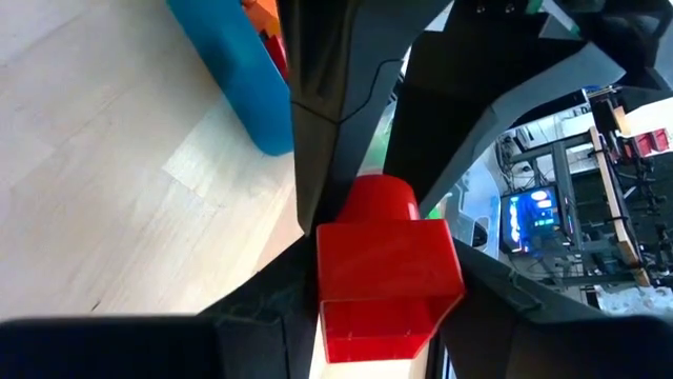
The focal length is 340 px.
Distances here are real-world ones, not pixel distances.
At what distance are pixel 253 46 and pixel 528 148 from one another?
13.640 feet

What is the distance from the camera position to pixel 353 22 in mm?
66

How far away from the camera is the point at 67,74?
0.203 meters

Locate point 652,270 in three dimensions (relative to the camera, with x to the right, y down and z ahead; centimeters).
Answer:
(252.9, 63.8, 267.1)

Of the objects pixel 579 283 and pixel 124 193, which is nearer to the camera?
pixel 124 193

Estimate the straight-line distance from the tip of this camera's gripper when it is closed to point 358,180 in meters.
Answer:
0.025

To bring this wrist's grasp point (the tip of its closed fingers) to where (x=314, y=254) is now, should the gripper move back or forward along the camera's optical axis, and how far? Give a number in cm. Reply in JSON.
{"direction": "back", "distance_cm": 2.1}

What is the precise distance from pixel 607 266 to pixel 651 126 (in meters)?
1.505

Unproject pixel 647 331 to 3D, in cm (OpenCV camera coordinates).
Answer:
(3.4, 1.5, 3.6)

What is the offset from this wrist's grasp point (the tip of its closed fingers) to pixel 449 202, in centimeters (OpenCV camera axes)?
(16.4, 0.2, 39.6)

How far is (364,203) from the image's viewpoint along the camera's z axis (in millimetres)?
91

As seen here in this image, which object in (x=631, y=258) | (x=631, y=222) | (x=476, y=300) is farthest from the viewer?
(x=631, y=222)

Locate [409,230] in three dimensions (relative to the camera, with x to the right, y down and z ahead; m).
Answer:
(0.018, 0.010, 0.081)

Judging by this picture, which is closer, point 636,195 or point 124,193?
point 124,193

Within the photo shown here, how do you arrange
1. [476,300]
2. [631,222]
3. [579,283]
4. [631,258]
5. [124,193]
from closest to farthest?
[476,300] < [124,193] < [631,258] < [631,222] < [579,283]

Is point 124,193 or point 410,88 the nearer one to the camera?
point 410,88

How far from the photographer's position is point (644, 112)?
3.203 metres

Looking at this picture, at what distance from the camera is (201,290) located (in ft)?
0.739

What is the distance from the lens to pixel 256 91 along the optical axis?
0.258m

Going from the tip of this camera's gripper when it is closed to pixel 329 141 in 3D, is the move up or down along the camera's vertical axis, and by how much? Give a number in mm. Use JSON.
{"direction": "up", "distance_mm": 30}

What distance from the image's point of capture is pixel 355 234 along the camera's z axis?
80 millimetres

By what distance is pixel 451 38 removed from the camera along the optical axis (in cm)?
11.5

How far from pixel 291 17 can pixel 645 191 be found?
420.0cm

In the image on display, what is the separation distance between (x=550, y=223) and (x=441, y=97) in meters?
3.133

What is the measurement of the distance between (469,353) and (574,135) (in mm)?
4070

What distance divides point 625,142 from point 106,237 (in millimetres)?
4261

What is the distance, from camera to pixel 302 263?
8.1 cm
